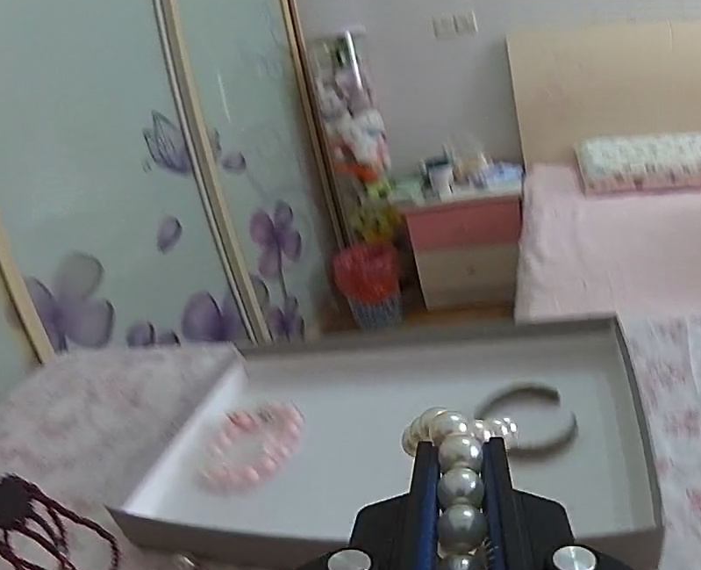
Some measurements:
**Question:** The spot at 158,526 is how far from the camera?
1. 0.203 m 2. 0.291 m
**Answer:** 2. 0.291 m

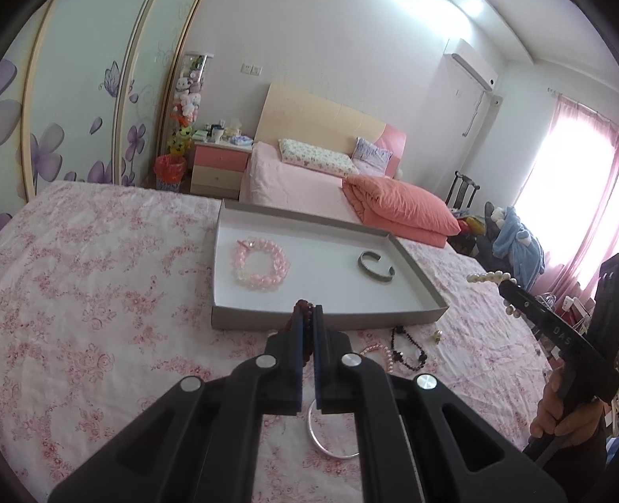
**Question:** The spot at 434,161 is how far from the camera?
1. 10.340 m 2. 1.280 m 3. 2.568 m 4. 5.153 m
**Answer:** 3. 2.568 m

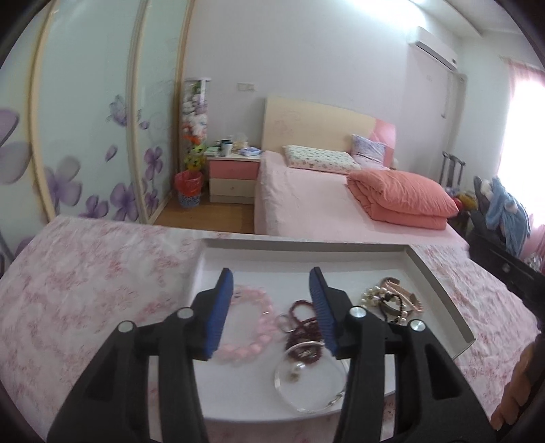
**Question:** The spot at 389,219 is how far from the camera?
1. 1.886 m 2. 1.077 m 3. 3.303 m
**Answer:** 2. 1.077 m

